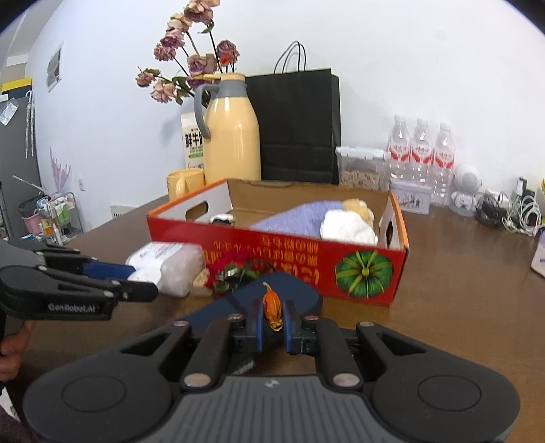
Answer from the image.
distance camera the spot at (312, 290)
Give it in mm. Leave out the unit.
231
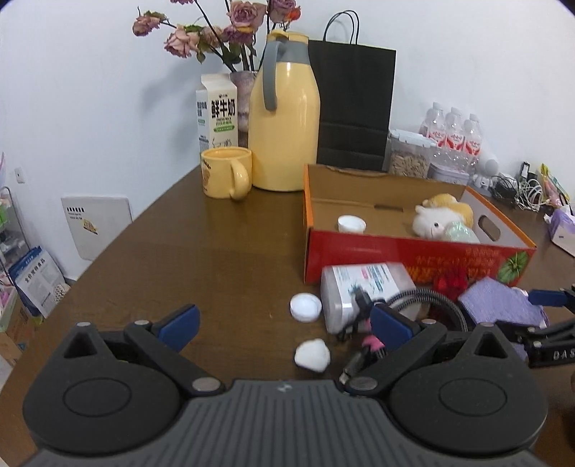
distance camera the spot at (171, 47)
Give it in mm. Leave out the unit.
388
